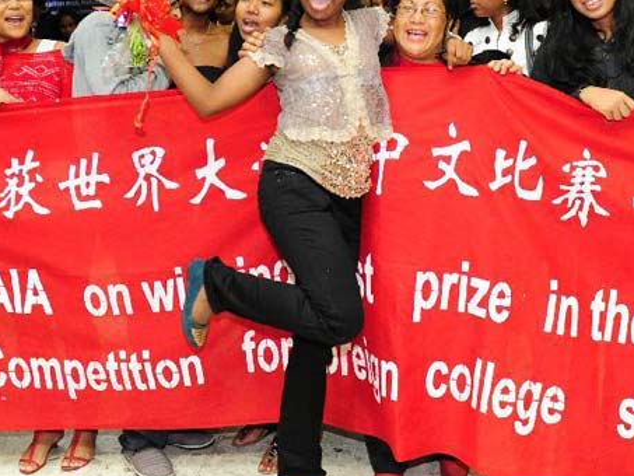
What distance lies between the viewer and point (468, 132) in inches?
112

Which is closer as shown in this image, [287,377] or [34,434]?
[287,377]

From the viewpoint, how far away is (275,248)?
2950mm

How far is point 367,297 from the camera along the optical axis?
295cm

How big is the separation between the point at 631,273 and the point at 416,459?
1011 mm

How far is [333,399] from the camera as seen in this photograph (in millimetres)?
3118

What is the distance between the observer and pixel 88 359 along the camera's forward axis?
317cm

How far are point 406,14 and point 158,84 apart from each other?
1.03 meters

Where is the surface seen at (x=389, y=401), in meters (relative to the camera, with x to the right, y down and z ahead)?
(0.24, 0.53, 2.92)

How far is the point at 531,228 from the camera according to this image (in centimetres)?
277

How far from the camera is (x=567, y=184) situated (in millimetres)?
2745

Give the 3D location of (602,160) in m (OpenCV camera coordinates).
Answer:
(0.88, -0.24, 2.72)

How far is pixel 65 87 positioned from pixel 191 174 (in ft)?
2.13

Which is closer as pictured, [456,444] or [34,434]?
[456,444]

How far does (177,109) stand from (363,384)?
1134mm

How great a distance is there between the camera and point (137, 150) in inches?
121

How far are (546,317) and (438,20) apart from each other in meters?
0.99

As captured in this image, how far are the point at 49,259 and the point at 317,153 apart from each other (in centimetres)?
112

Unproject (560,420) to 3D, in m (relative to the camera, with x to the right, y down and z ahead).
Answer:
(0.76, 0.57, 2.77)

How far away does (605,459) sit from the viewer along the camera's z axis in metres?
2.75
